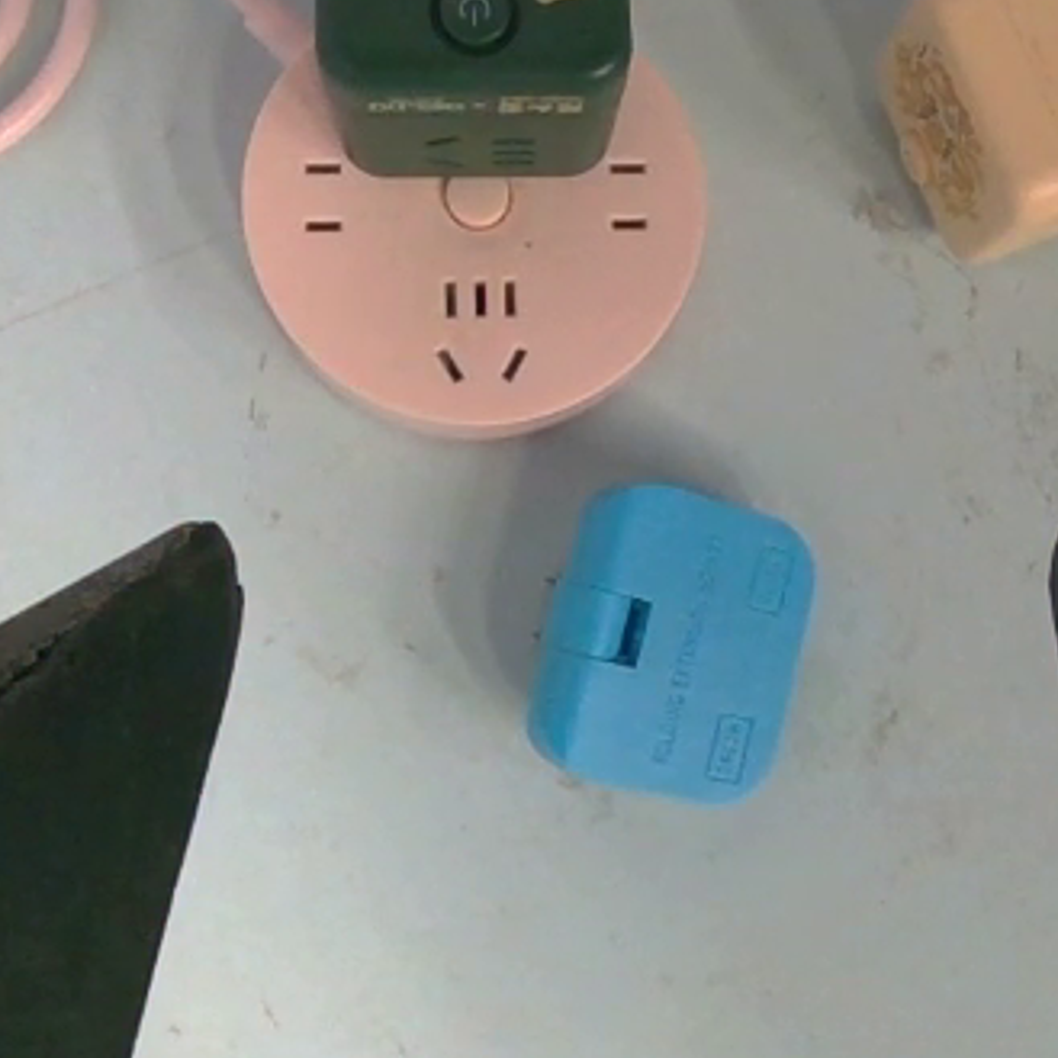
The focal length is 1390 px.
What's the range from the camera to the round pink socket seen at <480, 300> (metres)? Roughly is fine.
0.30
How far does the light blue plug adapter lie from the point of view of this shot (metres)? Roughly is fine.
0.30
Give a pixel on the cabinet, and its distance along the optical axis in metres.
not in frame
